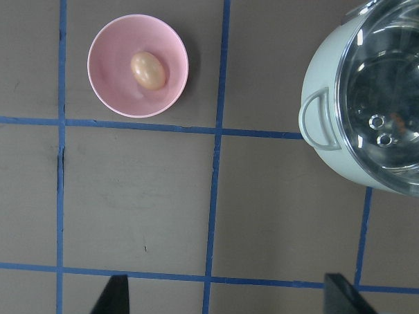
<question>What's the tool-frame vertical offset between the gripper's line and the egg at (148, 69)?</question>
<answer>0.165 m up</answer>
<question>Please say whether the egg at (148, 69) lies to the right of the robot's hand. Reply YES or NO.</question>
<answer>NO</answer>
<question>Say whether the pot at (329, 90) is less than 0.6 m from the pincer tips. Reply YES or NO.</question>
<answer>YES</answer>
